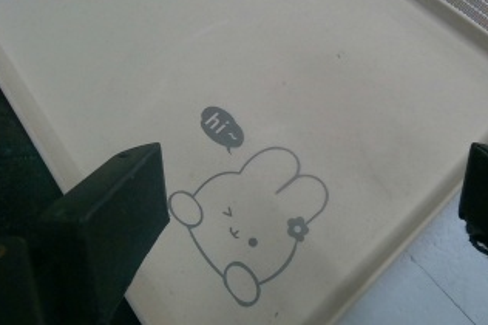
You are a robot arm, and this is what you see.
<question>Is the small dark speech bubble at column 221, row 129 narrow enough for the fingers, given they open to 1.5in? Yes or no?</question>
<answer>Yes</answer>
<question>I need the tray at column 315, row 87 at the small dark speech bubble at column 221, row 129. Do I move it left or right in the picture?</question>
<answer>Left</answer>
